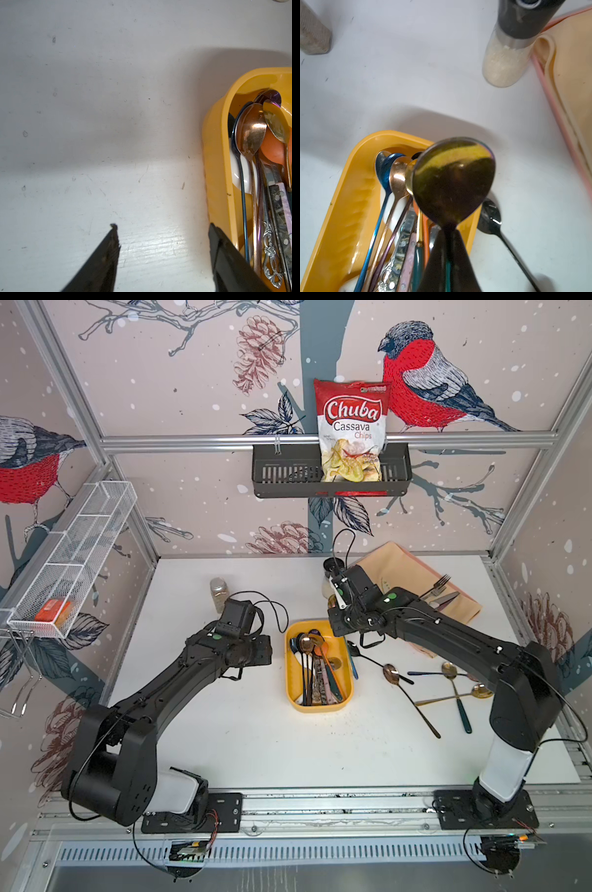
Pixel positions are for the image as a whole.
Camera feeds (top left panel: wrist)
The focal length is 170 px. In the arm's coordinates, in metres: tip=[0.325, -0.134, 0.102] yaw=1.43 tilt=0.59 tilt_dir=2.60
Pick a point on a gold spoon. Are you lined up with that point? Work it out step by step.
Gold spoon: at (277, 126)
Going straight down, the gripper lands at: (143, 196)
Offset right in the image ≈ 0.138 m
Offset up in the image ≈ 0.070 m
Image right, in the arm's axes = (cos(yaw), sin(yaw)) = (cos(1.43), sin(1.43)) = (0.140, 0.990)
Image up, in the arm's axes = (-sin(yaw), cos(yaw)) = (-0.990, 0.140)
Move = offset right × image right + offset up × image up = 0.138 × (0.140, 0.990) + 0.070 × (-0.990, 0.140) = (-0.050, 0.146) m
New position = tip + move = (0.325, -0.134) + (-0.050, 0.146) = (0.275, 0.012) m
Distance to move = √((-0.050)² + 0.146²) = 0.154 m
Lined up (within 0.02 m)? 0.154 ≥ 0.02, so no
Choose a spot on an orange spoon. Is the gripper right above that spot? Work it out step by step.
Orange spoon: at (279, 149)
Going straight down, the gripper lands at: (143, 196)
Offset right in the image ≈ 0.145 m
Offset up in the image ≈ 0.047 m
Image right, in the arm's axes = (cos(yaw), sin(yaw)) = (cos(1.43), sin(1.43)) = (0.140, 0.990)
Image up, in the arm's axes = (-sin(yaw), cos(yaw)) = (-0.990, 0.140)
Move = offset right × image right + offset up × image up = 0.145 × (0.140, 0.990) + 0.047 × (-0.990, 0.140) = (-0.026, 0.150) m
New position = tip + move = (0.325, -0.134) + (-0.026, 0.150) = (0.299, 0.016) m
Distance to move = √((-0.026)² + 0.150²) = 0.152 m
Lined up (within 0.02 m)? 0.152 ≥ 0.02, so no
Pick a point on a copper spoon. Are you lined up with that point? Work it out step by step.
Copper spoon: at (252, 132)
Going straight down, the gripper lands at: (143, 196)
Offset right in the image ≈ 0.110 m
Offset up in the image ≈ 0.063 m
Image right, in the arm's axes = (cos(yaw), sin(yaw)) = (cos(1.43), sin(1.43)) = (0.140, 0.990)
Image up, in the arm's axes = (-sin(yaw), cos(yaw)) = (-0.990, 0.140)
Move = offset right × image right + offset up × image up = 0.110 × (0.140, 0.990) + 0.063 × (-0.990, 0.140) = (-0.047, 0.118) m
New position = tip + move = (0.325, -0.134) + (-0.047, 0.118) = (0.278, -0.016) m
Distance to move = √((-0.047)² + 0.118²) = 0.127 m
Lined up (within 0.02 m)? 0.127 ≥ 0.02, so no
